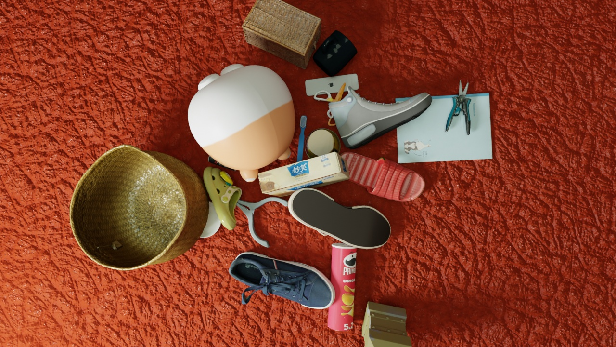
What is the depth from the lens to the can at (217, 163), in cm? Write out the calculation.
Edges: (208, 155), (236, 170)
True size parallel to the image plane ~ 9.1 cm
Size in pixels = sqrt((236 - 208)**2 + (170 - 155)**2) = 32 px
Focal length ~ 440 px
Distance = focal length * true size / size in pixels = 440 * 9.1 / 32 = 125.1 cm
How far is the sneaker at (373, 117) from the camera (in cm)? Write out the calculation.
Edges: (341, 141), (429, 95)
True size parallel to the image plane ~ 26.3 cm
Size in pixels = sqrt((429 - 341)**2 + (141 - 95)**2) = 99 px
Distance = focal length * true size / size in pixels = 440 * 26.3 / 99 = 116.9 cm
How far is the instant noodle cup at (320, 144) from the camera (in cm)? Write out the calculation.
Edges: (305, 142), (340, 142)
True size parallel to the image plane ~ 9.3 cm
Size in pixels = 340 - 305 = 35 px
Distance = focal length * true size / size in pixels = 440 * 9.3 / 35 = 116.9 cm
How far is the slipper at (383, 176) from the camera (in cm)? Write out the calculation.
Edges: (341, 156), (424, 182)
True size parallel to the image plane ~ 23.4 cm
Size in pixels = sqrt((424 - 341)**2 + (182 - 156)**2) = 87 px
Distance = focal length * true size / size in pixels = 440 * 23.4 / 87 = 118.3 cm
